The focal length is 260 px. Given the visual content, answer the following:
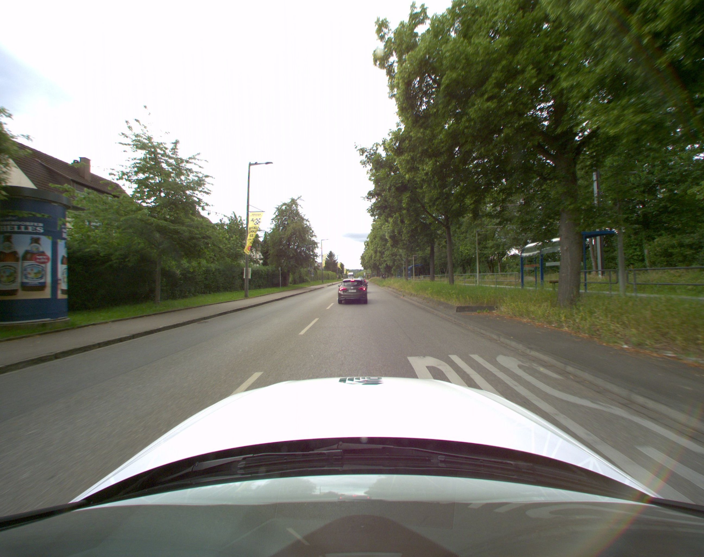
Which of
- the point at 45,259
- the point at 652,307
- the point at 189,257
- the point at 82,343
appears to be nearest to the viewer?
the point at 652,307

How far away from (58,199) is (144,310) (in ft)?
17.6

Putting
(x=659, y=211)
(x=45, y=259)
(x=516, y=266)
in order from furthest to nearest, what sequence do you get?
(x=516, y=266), (x=659, y=211), (x=45, y=259)

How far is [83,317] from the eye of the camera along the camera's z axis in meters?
9.73

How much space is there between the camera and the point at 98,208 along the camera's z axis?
38.4ft

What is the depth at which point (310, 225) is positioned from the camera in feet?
122

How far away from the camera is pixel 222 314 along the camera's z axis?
12.5 metres

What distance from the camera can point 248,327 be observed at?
8964 millimetres

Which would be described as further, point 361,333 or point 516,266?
point 516,266

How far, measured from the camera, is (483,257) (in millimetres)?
40986

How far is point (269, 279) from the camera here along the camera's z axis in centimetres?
3553

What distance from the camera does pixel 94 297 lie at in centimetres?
1254

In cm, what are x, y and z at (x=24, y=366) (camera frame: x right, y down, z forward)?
(-652, 173, 516)

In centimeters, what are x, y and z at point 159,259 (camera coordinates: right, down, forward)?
(-1039, -90, 1389)

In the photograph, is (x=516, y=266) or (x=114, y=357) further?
(x=516, y=266)

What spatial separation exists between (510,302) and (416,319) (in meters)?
3.35

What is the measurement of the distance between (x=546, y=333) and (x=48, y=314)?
548 inches

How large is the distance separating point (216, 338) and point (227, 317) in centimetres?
494

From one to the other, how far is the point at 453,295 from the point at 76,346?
38.8 feet

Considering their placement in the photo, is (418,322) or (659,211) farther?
(659,211)

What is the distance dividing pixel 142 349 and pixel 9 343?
3.55 m

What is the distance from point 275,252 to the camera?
38116mm

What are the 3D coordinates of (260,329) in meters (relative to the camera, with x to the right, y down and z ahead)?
(-3.19, 1.70, 8.68)
